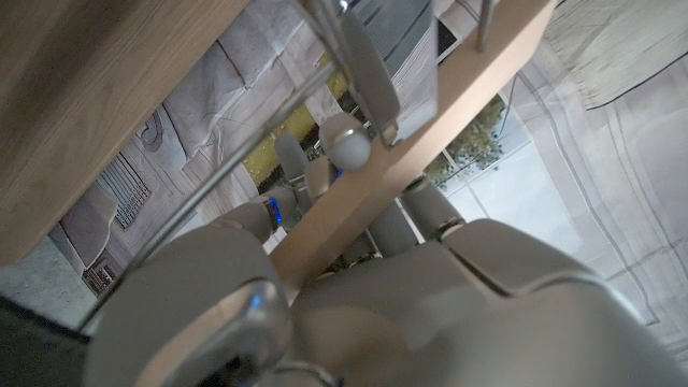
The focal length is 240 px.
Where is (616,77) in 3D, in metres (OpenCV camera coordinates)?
(0.276, -0.111, 0.238)

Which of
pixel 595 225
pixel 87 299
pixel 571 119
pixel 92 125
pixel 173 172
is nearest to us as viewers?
pixel 571 119

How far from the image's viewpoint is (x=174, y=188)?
492 mm

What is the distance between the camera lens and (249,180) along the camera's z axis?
42.2cm

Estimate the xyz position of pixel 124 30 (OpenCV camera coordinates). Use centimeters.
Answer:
(-27.3, -19.8, 30.5)

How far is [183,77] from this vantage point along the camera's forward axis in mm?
439

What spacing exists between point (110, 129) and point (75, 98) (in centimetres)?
8.9

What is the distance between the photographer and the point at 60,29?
266mm

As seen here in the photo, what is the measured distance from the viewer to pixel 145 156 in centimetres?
49.2

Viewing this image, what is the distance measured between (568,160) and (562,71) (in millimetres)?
92

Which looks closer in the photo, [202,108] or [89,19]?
[89,19]

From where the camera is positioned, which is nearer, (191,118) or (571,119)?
(571,119)

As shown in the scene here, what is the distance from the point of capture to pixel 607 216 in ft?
0.967

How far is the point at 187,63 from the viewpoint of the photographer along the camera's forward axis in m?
0.404

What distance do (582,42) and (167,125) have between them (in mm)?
622

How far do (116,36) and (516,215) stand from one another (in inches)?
21.66

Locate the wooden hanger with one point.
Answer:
(431,145)

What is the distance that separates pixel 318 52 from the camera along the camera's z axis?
35.2 cm
